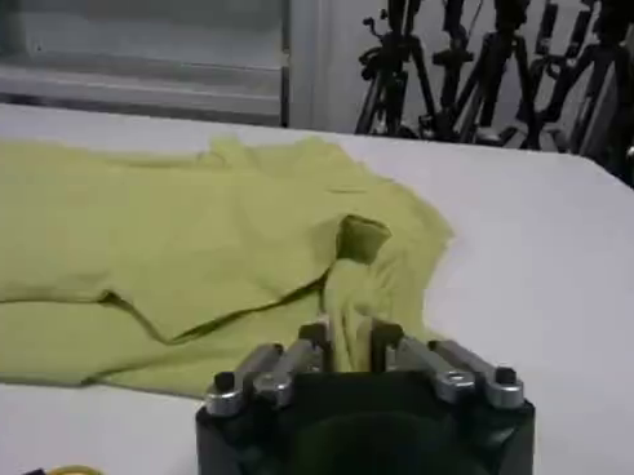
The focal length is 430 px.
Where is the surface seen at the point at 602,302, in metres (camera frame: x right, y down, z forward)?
(0.170, 0.039, 0.243)

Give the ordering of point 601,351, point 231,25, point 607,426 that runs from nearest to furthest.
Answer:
point 607,426 → point 601,351 → point 231,25

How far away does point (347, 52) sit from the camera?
4.648 feet

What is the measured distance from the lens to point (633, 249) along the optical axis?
297 millimetres

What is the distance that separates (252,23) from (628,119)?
1.014 metres

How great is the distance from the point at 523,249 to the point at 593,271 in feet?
0.147

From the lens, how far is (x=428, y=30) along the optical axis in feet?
4.459

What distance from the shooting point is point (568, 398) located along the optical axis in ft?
0.601

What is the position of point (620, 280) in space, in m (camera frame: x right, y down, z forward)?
(0.196, 0.028, 0.262)

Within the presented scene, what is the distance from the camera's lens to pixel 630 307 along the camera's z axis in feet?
0.786

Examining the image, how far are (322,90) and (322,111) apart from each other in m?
0.069

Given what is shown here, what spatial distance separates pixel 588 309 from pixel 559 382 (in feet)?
0.226

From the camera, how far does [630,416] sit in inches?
6.92

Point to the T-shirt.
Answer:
(116, 244)

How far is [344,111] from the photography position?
148.7 cm

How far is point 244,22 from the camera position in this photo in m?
1.211

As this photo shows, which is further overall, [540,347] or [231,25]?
[231,25]
